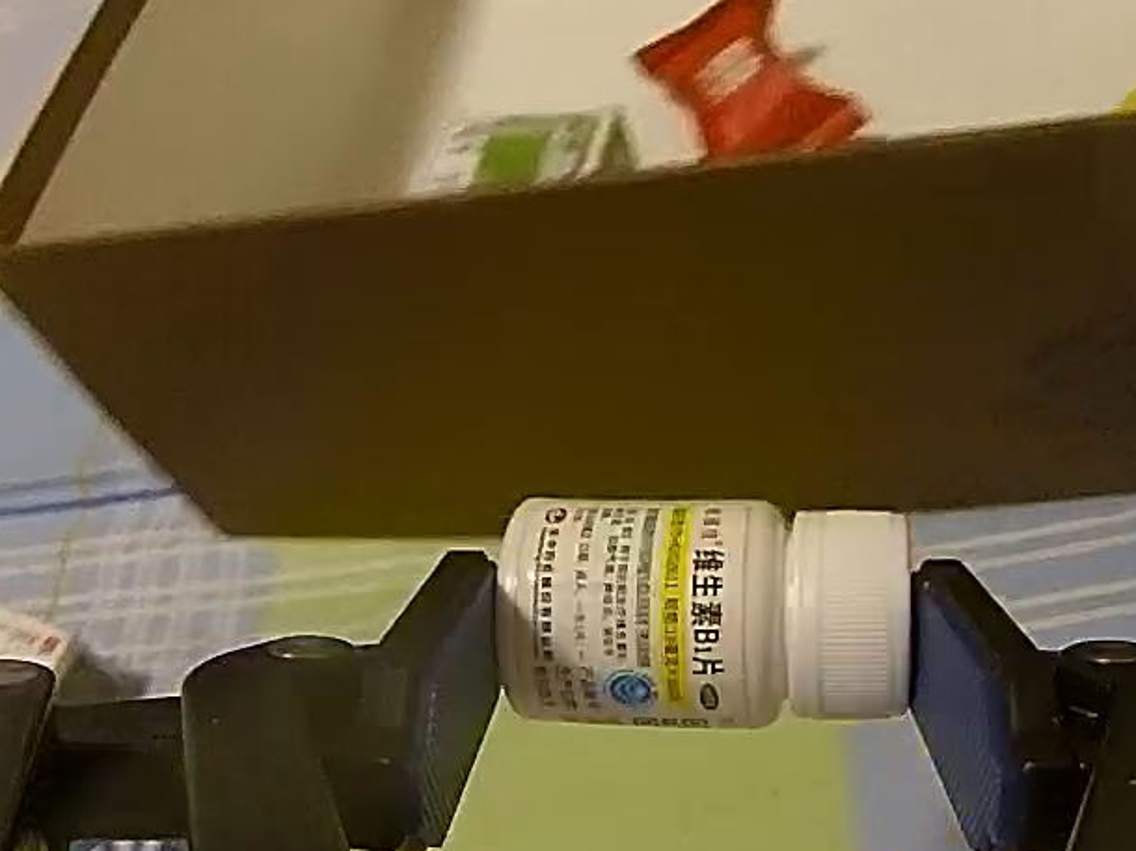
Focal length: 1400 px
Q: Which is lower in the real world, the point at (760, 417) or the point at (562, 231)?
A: the point at (760, 417)
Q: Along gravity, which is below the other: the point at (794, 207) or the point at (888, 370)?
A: the point at (888, 370)
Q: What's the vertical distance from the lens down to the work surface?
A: about 27.7 centimetres
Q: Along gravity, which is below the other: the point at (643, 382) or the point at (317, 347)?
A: the point at (643, 382)
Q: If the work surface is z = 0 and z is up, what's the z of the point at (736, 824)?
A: about 0.0 centimetres
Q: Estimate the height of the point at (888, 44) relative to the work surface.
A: about 0.0 centimetres
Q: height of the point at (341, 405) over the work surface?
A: about 5.9 centimetres
